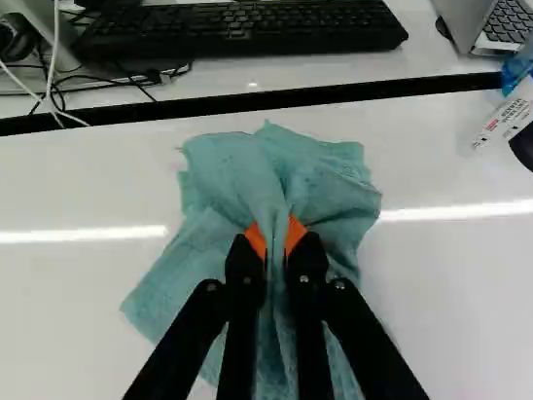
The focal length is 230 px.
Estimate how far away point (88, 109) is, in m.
0.291
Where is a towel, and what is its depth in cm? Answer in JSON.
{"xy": [328, 173], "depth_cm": 19.6}
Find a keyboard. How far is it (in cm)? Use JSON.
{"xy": [246, 29], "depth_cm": 30.6}
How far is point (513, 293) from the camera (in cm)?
17.8
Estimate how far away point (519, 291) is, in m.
0.179
